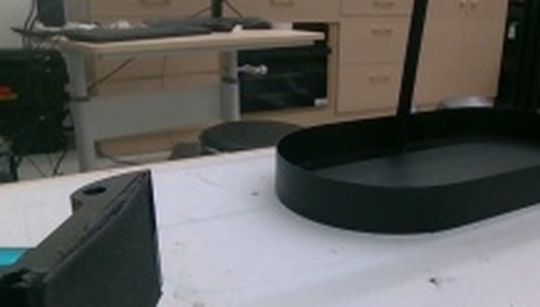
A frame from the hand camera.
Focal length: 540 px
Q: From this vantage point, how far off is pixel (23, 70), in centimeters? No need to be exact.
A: 240 centimeters
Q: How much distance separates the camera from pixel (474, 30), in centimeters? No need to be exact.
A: 295 centimeters
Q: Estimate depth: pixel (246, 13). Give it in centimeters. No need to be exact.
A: 239 centimeters
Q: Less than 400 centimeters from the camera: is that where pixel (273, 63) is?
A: yes
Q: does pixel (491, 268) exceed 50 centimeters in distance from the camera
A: no
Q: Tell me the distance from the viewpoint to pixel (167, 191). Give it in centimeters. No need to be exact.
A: 38 centimeters
